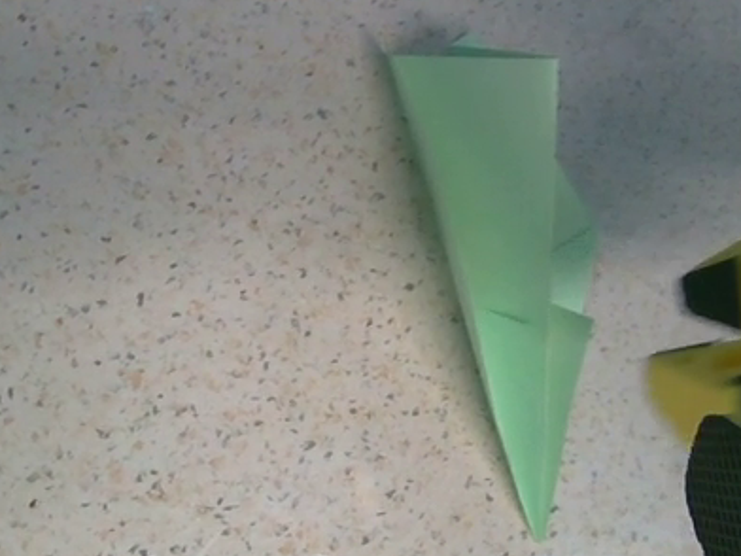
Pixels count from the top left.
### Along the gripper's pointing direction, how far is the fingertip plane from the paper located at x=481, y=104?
7.8in

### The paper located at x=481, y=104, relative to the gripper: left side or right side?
Right

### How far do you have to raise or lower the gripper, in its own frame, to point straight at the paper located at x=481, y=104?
1.2in down

